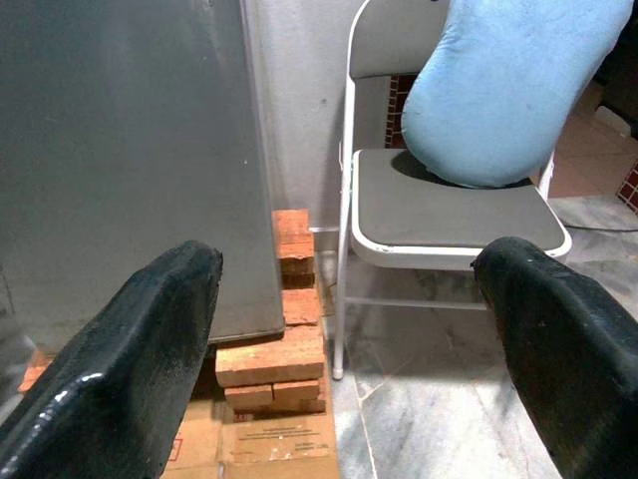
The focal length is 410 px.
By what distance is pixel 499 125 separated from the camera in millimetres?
758

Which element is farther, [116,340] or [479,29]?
[479,29]

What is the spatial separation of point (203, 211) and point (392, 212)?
1.202 feet

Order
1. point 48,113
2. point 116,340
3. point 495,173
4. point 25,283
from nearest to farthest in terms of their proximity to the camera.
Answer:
point 116,340, point 48,113, point 25,283, point 495,173

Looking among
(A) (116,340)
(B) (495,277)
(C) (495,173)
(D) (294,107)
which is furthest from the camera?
(D) (294,107)

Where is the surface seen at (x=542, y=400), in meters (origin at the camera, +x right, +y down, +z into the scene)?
(0.043, 0.032, 0.077)

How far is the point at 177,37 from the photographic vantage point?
43.2 centimetres

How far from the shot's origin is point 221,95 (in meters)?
0.478

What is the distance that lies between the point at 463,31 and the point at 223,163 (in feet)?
1.720

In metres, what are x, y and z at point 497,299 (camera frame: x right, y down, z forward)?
(0.041, 0.015, 0.092)

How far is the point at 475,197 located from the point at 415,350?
0.415 meters

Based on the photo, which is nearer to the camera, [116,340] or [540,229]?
[116,340]

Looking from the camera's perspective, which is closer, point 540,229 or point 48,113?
point 48,113

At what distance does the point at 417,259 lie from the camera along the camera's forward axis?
0.687 metres

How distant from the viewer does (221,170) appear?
54.0 centimetres

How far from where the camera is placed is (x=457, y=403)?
893 millimetres

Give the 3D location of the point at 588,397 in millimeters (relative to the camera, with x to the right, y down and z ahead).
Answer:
(43, 26, 64)

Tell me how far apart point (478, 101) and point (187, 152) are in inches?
21.54

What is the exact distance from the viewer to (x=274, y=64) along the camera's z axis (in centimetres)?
90.6

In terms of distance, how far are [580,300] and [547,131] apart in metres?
0.805

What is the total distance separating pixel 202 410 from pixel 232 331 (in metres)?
0.261

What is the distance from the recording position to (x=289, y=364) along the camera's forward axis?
0.764 meters

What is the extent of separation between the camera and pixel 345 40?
0.891 metres
